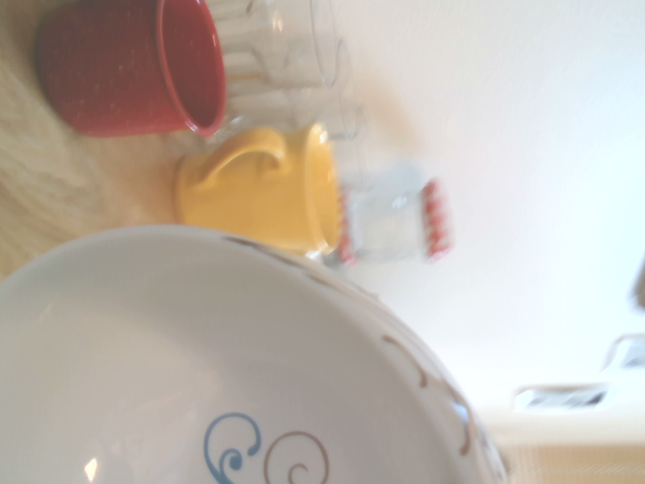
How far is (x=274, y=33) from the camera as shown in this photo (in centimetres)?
48.9

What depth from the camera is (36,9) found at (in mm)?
351

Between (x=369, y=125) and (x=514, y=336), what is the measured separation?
1.705 feet

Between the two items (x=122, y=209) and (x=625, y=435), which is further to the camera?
(x=625, y=435)

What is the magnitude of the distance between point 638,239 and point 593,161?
17.0 centimetres

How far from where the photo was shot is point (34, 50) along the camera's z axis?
0.347 m

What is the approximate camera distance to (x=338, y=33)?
0.571 meters

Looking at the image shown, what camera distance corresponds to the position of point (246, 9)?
465 millimetres

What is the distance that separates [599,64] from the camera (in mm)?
589

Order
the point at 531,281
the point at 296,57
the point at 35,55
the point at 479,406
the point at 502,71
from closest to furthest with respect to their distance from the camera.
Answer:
the point at 35,55, the point at 296,57, the point at 502,71, the point at 531,281, the point at 479,406

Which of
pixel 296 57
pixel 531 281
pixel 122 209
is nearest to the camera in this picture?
pixel 122 209

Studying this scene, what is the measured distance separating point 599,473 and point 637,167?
3.683 ft

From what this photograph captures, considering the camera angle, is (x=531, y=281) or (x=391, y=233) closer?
(x=391, y=233)

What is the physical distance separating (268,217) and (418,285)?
48.2cm

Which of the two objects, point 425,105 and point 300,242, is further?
point 425,105

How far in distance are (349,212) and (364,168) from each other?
0.163ft

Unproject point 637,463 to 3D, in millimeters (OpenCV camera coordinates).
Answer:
(740, 521, 1498)

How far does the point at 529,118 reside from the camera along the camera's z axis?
0.645 m

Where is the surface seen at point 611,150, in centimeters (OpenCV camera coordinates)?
(30.6, -9.7, 67.5)

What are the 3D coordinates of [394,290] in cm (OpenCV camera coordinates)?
(10.6, 7.1, 92.7)

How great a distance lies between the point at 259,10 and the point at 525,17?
23.8 cm

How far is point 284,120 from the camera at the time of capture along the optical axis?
541 mm

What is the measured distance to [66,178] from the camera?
366mm
